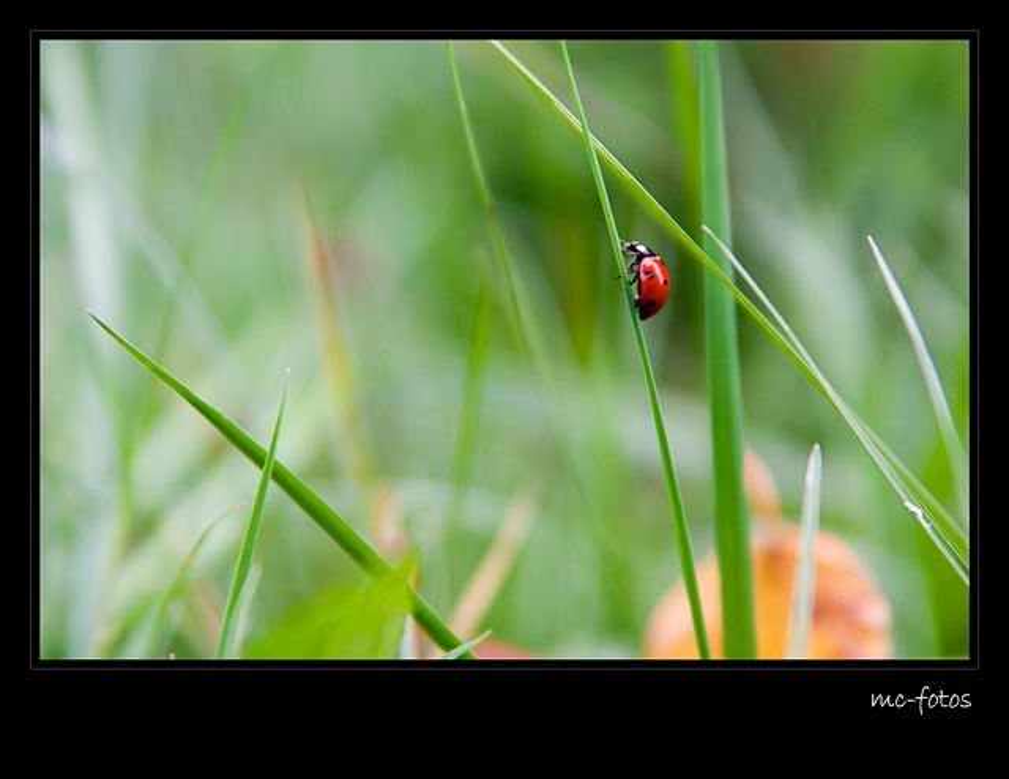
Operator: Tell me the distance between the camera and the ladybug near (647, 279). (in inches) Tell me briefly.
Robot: Measured from the camera, the ladybug near (647, 279) is 5.8in away.
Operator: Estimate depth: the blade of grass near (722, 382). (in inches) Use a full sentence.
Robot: From the viewpoint of this photo, the blade of grass near (722, 382) is 5.1in away.
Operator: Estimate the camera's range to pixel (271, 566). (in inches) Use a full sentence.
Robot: Judging by eye, pixel (271, 566) is 7.7in from the camera.
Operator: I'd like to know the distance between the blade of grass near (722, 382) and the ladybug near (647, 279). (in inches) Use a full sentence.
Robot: The direct distance between the blade of grass near (722, 382) and the ladybug near (647, 279) works out to 0.8in.
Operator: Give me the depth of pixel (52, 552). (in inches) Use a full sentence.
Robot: Judging by eye, pixel (52, 552) is 7.2in from the camera.
